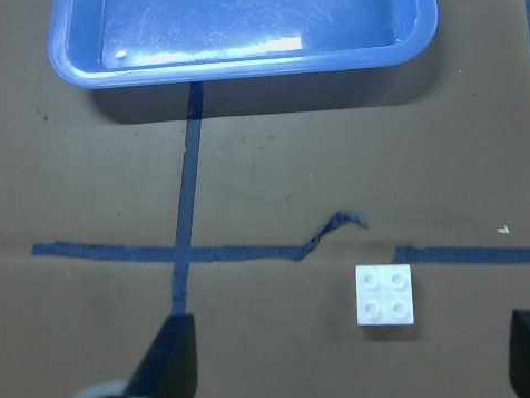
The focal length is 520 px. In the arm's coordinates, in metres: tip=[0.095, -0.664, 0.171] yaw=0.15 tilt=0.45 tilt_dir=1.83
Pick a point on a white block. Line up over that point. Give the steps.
White block: pixel (384, 299)
Where the gripper would land: (349, 321)
Error right in the picture ≈ 0.021 m
Error up in the picture ≈ 0.012 m
Picture right, in the arm's axes = (cos(yaw), sin(yaw)) = (cos(0.15), sin(0.15)) = (0.989, 0.149)
Picture up, in the arm's axes = (-sin(yaw), cos(yaw)) = (-0.149, 0.989)
Move = error right * picture right + error up * picture up = 0.021 * (0.989, 0.149) + 0.012 * (-0.149, 0.989) = (0.019, 0.015) m
New position = tip + move = (0.095, -0.664) + (0.019, 0.015) = (0.114, -0.649) m
Distance to move = sqrt(0.019^2 + 0.015^2) = 0.024 m
Lined up before moving (within 0.02 m)? 0.024 >= 0.02, so no
